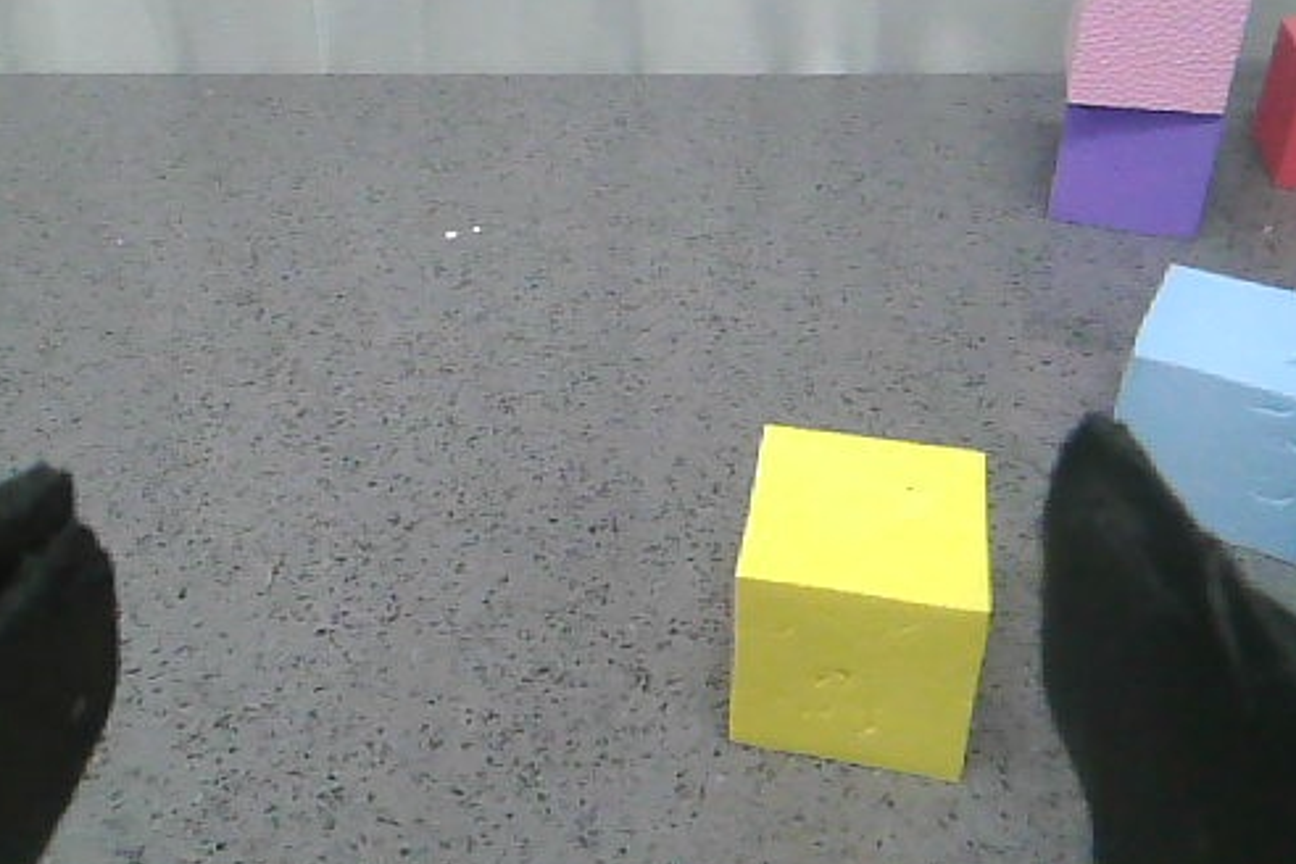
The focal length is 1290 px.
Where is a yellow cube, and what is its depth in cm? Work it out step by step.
Position in the image: (862, 562)
Endpoints: (839, 758), (885, 440)
Apparent span = √((885 - 839)² + (758 - 440)²) = 321 px
Physical span ≈ 8.3 cm
Depth = focal length · physical span / apparent span = 1290 · 8.3 / 321 = 33.4 cm
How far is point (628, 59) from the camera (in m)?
0.728
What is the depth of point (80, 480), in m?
0.445
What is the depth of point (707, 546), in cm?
40.8
